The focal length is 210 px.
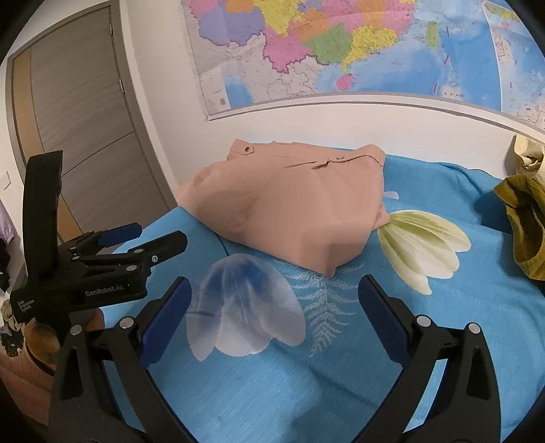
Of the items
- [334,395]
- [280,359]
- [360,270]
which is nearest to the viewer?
[334,395]

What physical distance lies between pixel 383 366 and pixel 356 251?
0.110 m

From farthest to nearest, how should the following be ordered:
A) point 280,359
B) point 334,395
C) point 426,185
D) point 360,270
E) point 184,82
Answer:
point 184,82 > point 426,185 > point 360,270 > point 280,359 > point 334,395

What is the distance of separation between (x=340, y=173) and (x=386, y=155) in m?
0.119

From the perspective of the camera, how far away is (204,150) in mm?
733

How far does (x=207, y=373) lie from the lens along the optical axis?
129 millimetres

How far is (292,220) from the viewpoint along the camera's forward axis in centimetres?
22.3

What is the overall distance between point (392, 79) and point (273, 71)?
24.2cm

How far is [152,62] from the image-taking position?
621 mm

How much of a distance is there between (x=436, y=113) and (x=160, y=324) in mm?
357

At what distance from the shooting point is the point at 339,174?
0.256m

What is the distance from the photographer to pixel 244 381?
0.121 m

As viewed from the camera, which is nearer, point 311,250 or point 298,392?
point 298,392

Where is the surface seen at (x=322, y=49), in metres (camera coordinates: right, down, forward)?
(0.081, -0.287, 0.256)

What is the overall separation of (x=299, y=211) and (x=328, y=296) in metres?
0.098

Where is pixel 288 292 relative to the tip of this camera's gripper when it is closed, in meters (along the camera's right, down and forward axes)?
(0.013, 0.028, 0.053)

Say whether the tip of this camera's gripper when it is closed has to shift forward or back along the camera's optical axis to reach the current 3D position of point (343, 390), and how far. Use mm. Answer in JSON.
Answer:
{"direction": "back", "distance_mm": 29}

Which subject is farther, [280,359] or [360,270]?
[360,270]

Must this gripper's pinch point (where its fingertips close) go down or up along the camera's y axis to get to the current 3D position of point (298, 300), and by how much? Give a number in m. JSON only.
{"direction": "down", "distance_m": 0.033}

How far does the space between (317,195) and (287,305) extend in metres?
0.125

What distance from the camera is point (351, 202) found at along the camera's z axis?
0.225m

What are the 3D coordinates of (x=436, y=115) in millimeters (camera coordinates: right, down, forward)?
(227, -148, 197)

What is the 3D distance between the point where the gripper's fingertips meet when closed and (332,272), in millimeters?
76

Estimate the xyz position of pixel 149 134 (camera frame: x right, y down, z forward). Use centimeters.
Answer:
(-73.9, -51.5, 101.2)

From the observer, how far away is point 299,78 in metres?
0.325

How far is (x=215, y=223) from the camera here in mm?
282
